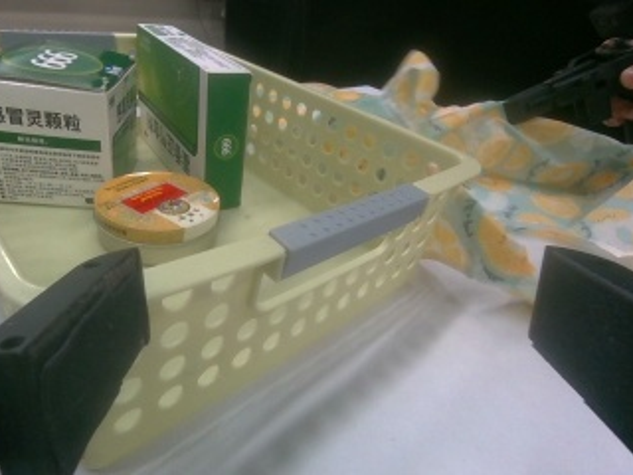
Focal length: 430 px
Is the point at (93,345) farther from the camera than the point at (270,161)? Reply YES or NO. -> NO
Distance of the point at (163,169) from the lens? A rough figure will do. Answer in a sentence. -> The depth is 325 millimetres.
Distance from camera: which is greater, the point at (509,18) or the point at (210,64)? Tell me briefly. -> Looks like the point at (509,18).
Work out how far the point at (398,163) is from the camera's viewpoint. A rough figure will do. Answer in a sentence. -> It's 252 millimetres away.
Please report the distance between the lens and the point at (42,119). A rough figure will do. Tell me briefly. -> 228 millimetres from the camera.
how far is it the point at (210,64) to the point at (42,119)
A rough figure will do. Answer in a sentence. -> It comes to 98 millimetres.
